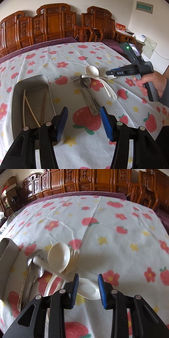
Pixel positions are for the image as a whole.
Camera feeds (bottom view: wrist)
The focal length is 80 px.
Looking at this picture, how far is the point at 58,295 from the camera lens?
0.07 meters

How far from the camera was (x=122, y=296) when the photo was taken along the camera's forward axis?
6.4 cm

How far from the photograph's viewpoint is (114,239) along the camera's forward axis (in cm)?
18.6

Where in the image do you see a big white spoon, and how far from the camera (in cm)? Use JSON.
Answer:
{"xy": [58, 257], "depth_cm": 15.5}

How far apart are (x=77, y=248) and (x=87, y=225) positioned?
86 mm

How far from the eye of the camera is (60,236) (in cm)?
20.9

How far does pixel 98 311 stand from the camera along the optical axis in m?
0.11

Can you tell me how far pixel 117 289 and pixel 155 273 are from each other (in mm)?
104

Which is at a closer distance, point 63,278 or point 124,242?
point 63,278

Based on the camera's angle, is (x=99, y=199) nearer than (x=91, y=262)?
No

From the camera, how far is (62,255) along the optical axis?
0.15 metres

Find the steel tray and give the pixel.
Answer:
(0,262)

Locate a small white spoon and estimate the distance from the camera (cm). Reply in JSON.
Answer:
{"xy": [88, 290], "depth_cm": 12.5}

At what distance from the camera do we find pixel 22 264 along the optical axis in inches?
6.92

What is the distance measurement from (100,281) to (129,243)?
0.14 metres

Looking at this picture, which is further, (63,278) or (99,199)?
(99,199)

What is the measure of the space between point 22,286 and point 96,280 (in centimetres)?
17.9

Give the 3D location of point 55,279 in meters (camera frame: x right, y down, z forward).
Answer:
(-0.057, 0.052, 0.146)

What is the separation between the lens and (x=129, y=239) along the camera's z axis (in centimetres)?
18.2

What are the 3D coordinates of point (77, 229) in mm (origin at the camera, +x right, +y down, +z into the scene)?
(-19, -67, 217)
